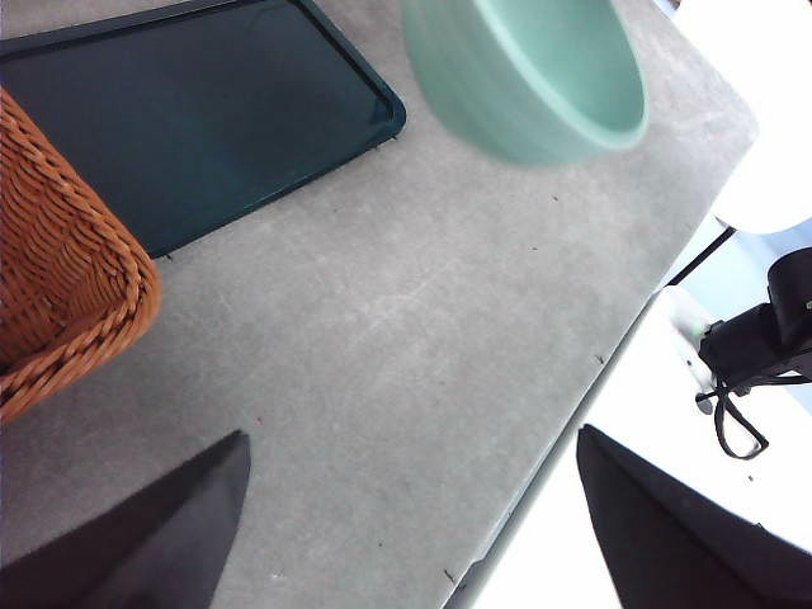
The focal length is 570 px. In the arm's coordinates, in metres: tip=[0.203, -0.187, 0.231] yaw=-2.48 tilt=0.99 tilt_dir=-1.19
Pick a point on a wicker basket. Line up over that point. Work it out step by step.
Wicker basket: pixel (80, 284)
Going straight down, the gripper lands at: (252, 581)
Offset right in the image: about -0.107 m
Offset up in the image: about 0.118 m
Image right, in the arm's axes = (cos(yaw), sin(yaw)) = (cos(-2.48), sin(-2.48)) = (-0.789, -0.614)
Image up, in the arm's axes = (-sin(yaw), cos(yaw)) = (0.614, -0.789)
Move = offset right * image right + offset up * image up = -0.107 * (-0.789, -0.614) + 0.118 * (0.614, -0.789) = (0.157, -0.027) m
Target = tip + move = (0.203, -0.187) + (0.157, -0.027) = (0.360, -0.214) m
Distance to move = sqrt(0.157^2 + (-0.027)^2) = 0.159 m
Lined up to begin with (within 0.02 m)? 0.159 >= 0.02, so no
